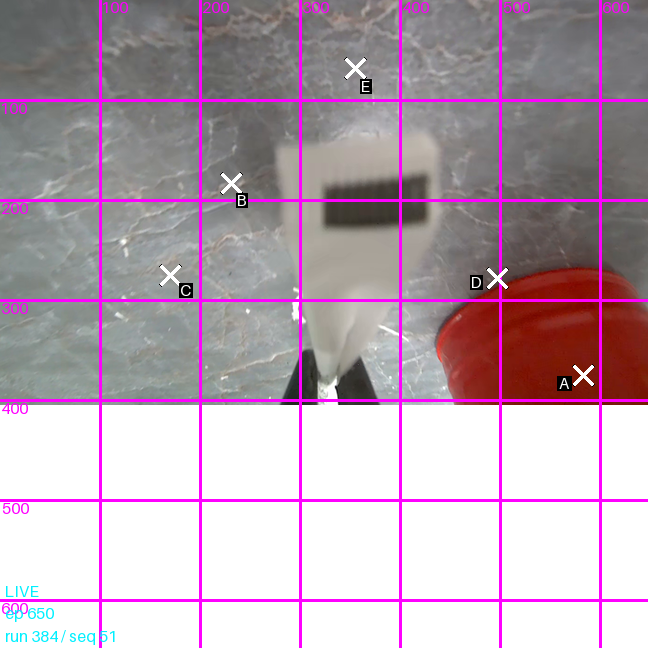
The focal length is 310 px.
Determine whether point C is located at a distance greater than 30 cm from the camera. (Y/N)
N

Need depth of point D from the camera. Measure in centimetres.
Looks like 12.8 cm.

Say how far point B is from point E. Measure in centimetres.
roughly 4.7 cm

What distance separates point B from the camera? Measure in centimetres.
Depth: 9.3 cm.

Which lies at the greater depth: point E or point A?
The more distant is point A.

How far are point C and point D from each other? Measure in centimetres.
Just about 12.9 cm.

